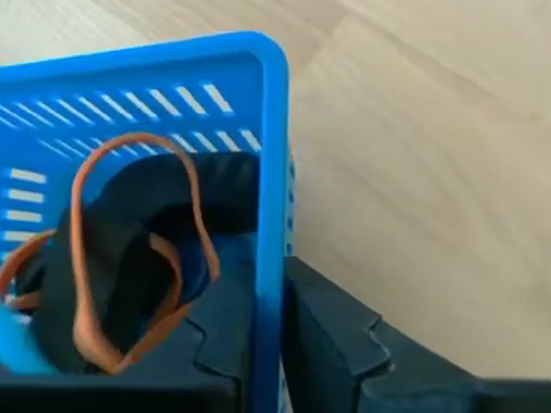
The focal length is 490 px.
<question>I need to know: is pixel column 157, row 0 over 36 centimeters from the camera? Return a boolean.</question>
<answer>false</answer>
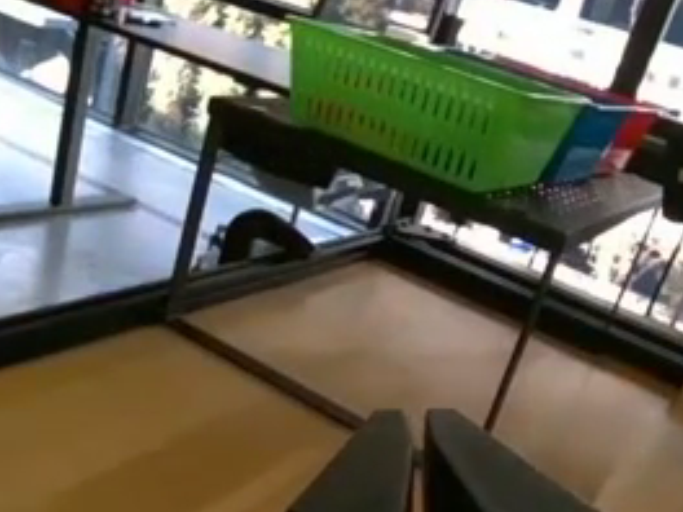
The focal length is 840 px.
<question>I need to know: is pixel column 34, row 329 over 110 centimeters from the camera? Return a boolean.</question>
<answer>false</answer>
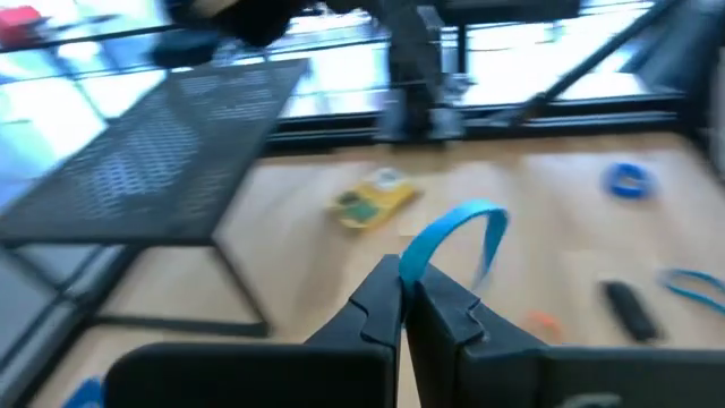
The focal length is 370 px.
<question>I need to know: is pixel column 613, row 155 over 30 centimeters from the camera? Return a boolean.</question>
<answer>true</answer>
